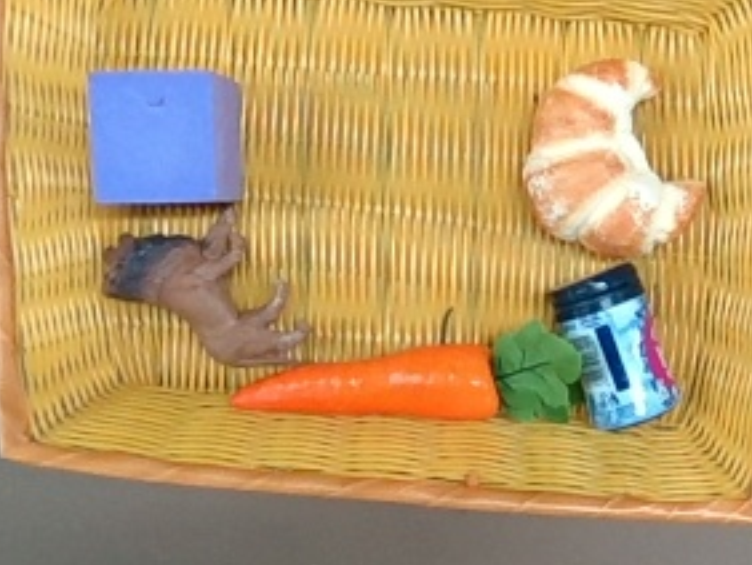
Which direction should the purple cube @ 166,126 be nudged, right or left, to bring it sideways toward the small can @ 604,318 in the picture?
right
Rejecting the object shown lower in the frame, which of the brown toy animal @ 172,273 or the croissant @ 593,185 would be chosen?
the croissant
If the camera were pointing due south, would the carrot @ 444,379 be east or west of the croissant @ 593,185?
east
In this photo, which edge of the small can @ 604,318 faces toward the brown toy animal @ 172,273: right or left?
left
